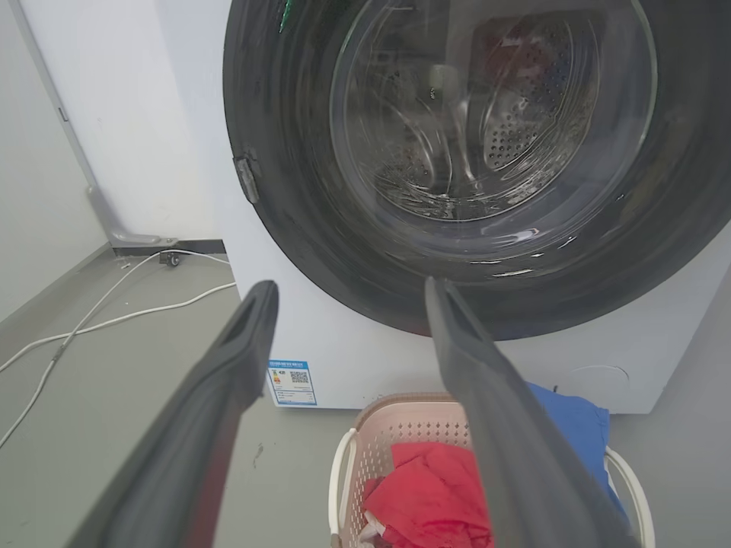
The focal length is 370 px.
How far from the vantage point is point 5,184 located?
2.775ft

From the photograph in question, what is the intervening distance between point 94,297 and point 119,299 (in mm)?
83

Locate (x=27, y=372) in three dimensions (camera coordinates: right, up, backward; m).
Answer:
(-0.761, -0.223, -0.822)

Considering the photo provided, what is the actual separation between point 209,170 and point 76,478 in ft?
1.907

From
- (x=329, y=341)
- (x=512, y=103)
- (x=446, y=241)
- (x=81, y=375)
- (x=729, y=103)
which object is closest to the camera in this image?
(x=729, y=103)

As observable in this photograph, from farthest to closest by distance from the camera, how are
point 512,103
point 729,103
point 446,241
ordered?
point 446,241 > point 512,103 > point 729,103

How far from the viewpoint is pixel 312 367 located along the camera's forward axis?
58.0 cm

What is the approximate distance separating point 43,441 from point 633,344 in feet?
3.250

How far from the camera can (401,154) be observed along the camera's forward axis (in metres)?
0.423

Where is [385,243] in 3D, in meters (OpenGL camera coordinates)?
(0.023, 0.035, -0.435)

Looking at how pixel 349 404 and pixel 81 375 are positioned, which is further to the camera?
pixel 81 375

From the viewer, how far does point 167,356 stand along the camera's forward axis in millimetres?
833

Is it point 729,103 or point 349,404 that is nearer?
point 729,103

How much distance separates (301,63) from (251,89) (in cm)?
5.2

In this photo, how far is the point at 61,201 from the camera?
3.265 ft

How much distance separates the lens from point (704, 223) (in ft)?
1.114

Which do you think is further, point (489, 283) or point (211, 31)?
point (489, 283)

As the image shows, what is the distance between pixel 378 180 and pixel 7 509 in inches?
30.22

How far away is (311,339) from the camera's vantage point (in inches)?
21.47

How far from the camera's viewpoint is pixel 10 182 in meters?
0.855

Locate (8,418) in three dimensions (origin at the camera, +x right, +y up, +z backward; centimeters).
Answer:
(-70.7, -28.7, -71.9)

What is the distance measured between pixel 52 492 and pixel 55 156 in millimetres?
837

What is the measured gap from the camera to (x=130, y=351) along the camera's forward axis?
0.858m
